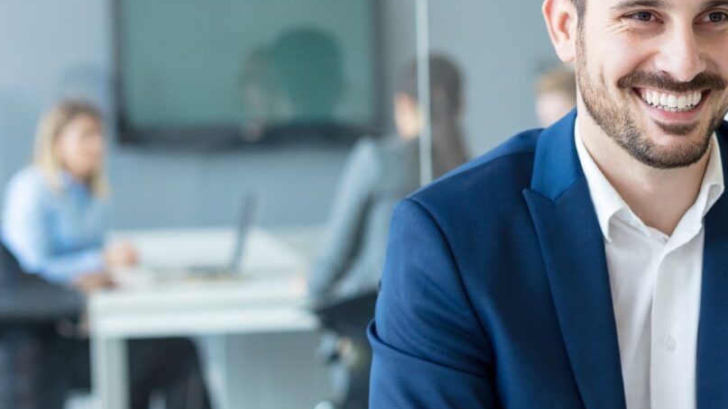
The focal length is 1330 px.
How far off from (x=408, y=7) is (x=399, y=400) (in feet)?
7.33

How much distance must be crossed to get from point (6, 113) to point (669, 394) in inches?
91.8

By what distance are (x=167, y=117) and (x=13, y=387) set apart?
0.81 m

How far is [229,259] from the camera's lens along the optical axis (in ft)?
11.7

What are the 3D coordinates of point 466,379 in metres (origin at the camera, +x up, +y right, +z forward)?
(-0.19, 0.11, 1.46)

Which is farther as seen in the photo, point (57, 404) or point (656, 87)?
point (57, 404)

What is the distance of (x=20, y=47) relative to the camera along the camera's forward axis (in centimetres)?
345

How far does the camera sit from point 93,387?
355cm

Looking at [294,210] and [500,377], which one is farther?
[294,210]

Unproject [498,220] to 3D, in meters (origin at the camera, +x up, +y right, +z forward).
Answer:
(-0.02, 0.16, 1.56)

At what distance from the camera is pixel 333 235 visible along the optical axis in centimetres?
356

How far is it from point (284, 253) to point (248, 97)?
1.38 feet

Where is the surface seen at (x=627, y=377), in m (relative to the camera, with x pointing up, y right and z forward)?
(-0.21, 0.31, 1.56)

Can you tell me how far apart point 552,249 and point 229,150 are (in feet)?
6.82

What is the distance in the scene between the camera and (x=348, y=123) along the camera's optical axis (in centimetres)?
356

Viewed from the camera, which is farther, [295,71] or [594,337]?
[295,71]

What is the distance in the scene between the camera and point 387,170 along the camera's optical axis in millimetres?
3553

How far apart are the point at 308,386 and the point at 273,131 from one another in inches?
27.0

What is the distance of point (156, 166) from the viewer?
3513mm

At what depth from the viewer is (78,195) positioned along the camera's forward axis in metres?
3.51

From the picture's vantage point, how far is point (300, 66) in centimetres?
355
